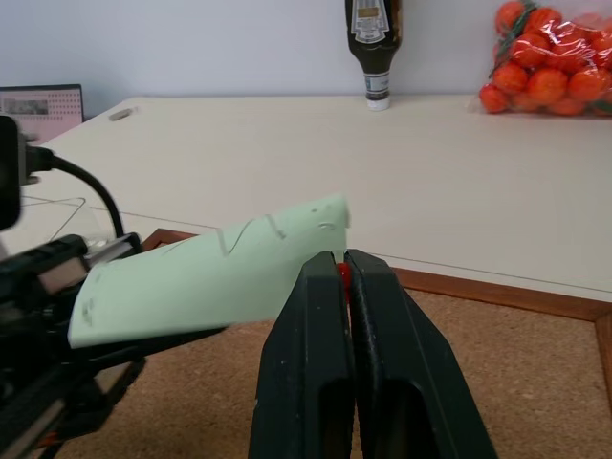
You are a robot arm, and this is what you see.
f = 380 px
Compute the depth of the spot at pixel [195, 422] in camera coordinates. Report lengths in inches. Close to 8.8 in.
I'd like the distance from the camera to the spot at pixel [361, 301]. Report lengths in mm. Its depth is about 74 mm.
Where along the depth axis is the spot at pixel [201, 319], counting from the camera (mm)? Depth: 121 mm.
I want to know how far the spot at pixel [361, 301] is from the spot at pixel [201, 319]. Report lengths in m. Best guess: 0.066 m.
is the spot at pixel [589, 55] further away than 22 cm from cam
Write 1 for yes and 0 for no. 1
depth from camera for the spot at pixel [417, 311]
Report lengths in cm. Somewhere near 7.3 cm.
